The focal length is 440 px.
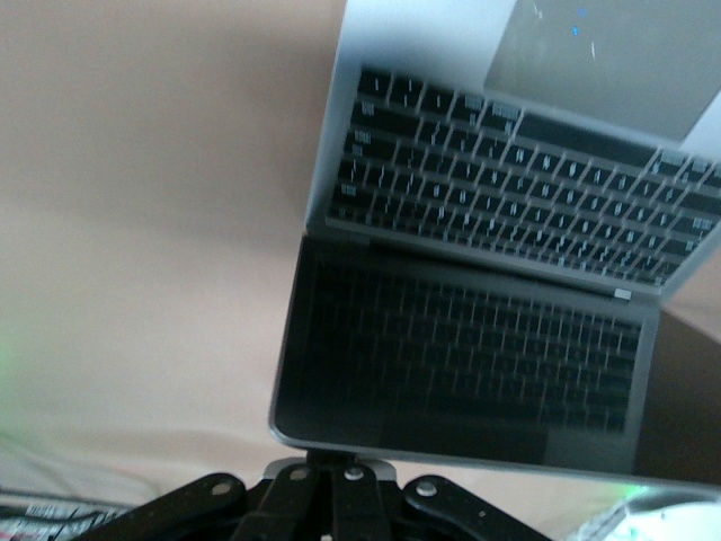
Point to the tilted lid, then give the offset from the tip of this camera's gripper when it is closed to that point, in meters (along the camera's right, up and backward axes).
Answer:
(473,361), offset (0.077, 0.010, -0.100)

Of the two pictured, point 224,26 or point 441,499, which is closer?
point 441,499

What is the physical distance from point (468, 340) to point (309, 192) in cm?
14.4

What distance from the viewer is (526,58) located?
0.240 metres

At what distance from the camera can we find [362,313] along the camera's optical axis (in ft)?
0.887

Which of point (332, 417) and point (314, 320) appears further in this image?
point (314, 320)

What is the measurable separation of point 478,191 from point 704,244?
0.181 meters

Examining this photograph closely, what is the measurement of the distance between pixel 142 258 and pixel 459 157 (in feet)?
0.800

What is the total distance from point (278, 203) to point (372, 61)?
11.2 centimetres

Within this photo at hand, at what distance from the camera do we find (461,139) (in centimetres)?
26.9

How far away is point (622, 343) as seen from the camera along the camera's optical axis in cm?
31.5

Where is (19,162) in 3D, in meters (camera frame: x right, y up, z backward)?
(-0.224, 0.073, -0.282)

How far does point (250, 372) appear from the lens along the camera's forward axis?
41.7 cm

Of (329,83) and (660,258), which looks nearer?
(329,83)

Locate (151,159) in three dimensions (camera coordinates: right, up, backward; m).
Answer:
(-0.138, 0.075, -0.281)

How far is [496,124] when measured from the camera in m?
0.264

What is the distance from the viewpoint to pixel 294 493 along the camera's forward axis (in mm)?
108

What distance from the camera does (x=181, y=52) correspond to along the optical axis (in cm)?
24.2
